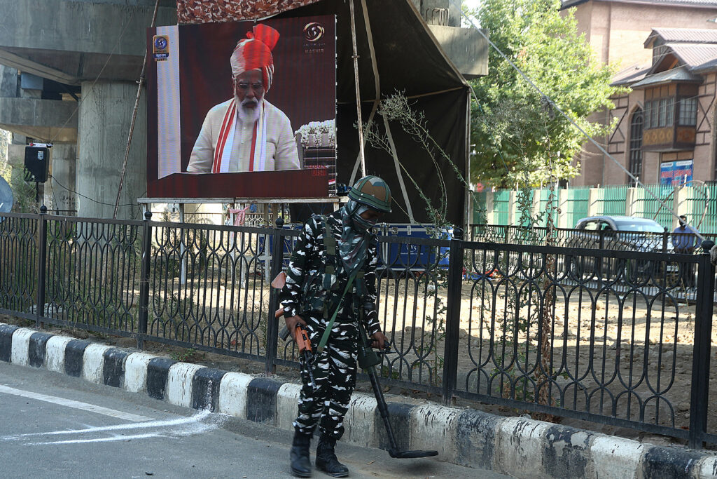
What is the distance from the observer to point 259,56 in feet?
34.8

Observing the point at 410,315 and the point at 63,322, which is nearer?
the point at 63,322

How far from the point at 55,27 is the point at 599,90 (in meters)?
24.6

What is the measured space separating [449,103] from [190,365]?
27.1ft

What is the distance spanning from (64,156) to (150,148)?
18.8 metres

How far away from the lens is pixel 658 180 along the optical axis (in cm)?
4125

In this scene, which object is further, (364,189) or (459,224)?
(459,224)

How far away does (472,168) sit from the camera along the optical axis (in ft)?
100

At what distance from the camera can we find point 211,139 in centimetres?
1091

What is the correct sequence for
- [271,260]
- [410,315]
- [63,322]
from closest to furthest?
[271,260] < [63,322] < [410,315]

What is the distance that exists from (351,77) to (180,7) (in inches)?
127

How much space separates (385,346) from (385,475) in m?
0.74

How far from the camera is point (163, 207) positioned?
60.7ft

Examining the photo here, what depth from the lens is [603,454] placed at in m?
4.07

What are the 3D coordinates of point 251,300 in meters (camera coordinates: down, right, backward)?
(0.48, -0.85, -6.12)

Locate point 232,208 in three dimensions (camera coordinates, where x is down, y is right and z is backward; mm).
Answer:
(-502, -2059, -12555)

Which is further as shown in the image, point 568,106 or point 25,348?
point 568,106

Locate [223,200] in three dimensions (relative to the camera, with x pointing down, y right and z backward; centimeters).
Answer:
(-55, -193, -1097)

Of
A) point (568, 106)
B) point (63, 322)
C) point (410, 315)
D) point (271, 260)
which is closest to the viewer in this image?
point (271, 260)

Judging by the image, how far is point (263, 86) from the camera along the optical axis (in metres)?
10.6

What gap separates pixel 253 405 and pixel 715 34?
1729 inches

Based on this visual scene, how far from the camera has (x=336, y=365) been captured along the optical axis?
444 cm

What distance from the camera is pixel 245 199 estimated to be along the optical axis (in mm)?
10766
